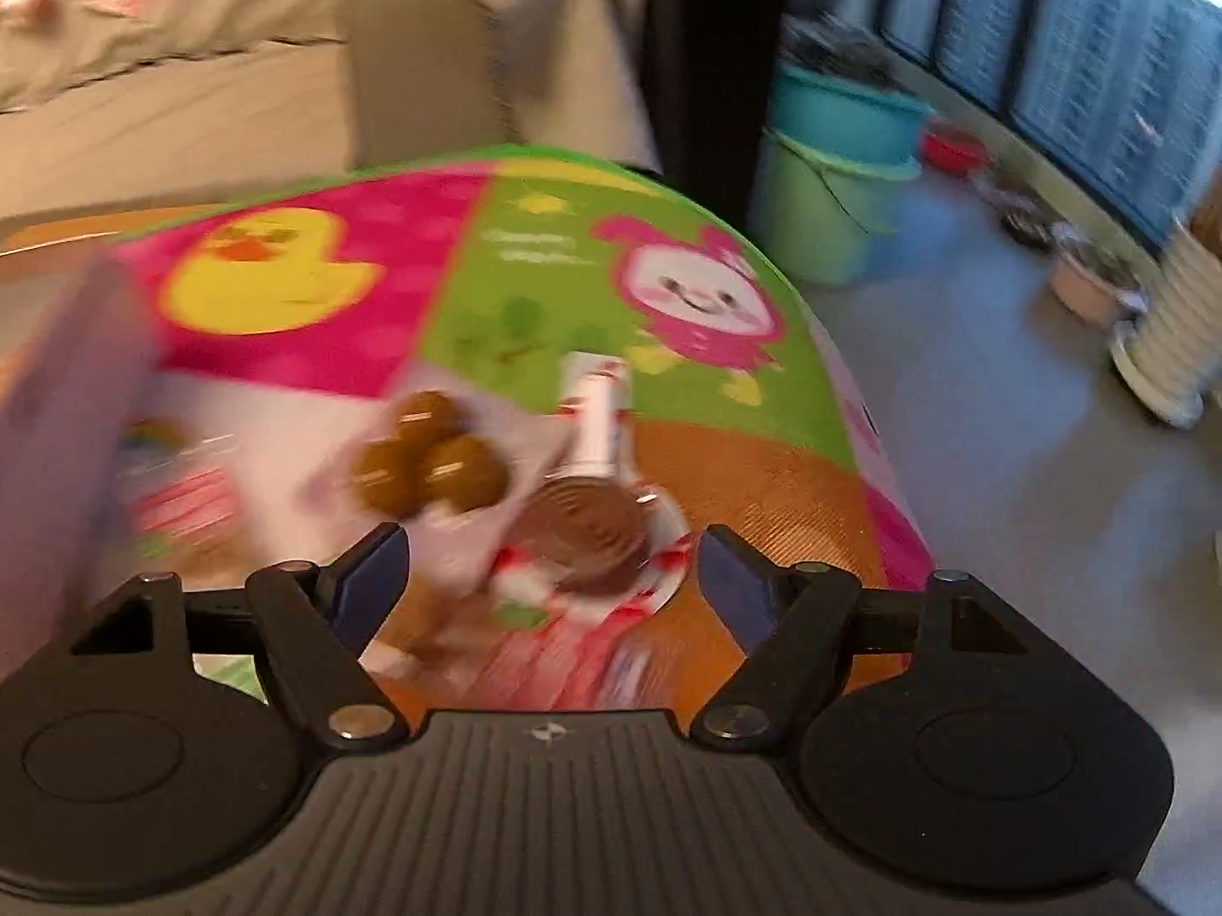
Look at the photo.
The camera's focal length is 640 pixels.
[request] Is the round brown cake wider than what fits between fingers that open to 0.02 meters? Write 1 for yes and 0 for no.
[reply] 1
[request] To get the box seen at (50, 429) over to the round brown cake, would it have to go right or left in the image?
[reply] right
